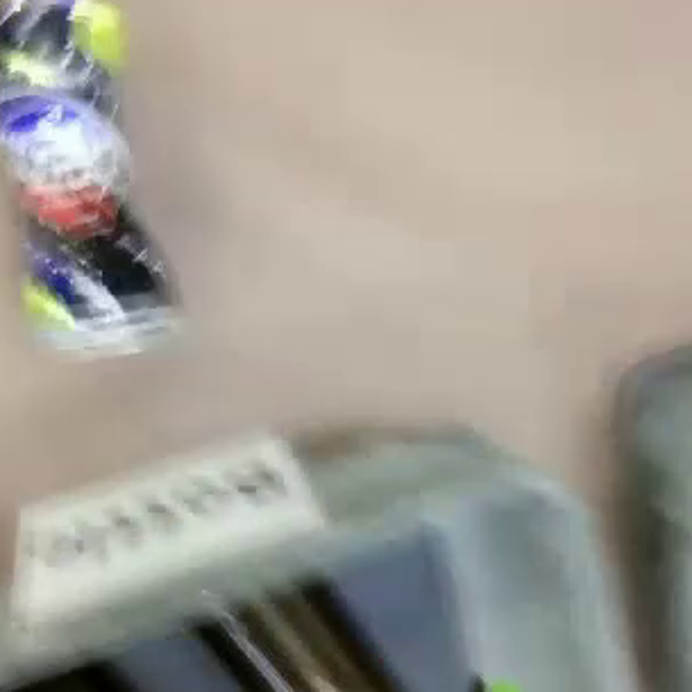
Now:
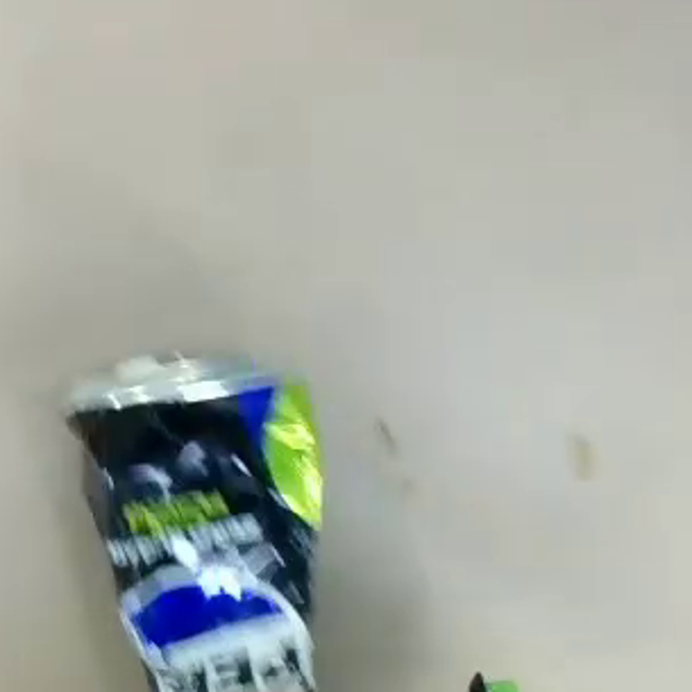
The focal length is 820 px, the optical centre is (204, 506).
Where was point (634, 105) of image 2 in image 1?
out of view
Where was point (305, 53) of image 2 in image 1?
out of view
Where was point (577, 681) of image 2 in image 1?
[350, 247]
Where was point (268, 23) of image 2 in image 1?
out of view
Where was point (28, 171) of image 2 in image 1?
out of view
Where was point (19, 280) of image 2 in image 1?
out of view
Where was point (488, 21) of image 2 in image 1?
out of view
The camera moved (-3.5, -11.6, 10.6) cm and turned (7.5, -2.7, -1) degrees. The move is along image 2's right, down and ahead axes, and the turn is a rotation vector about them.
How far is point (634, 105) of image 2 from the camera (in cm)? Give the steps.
In image 1: out of view, so can't triangulate
Estimated depth ≈ 21.0 cm
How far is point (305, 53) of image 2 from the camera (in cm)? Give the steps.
In image 1: out of view, so can't triangulate
Estimated depth ≈ 20.7 cm
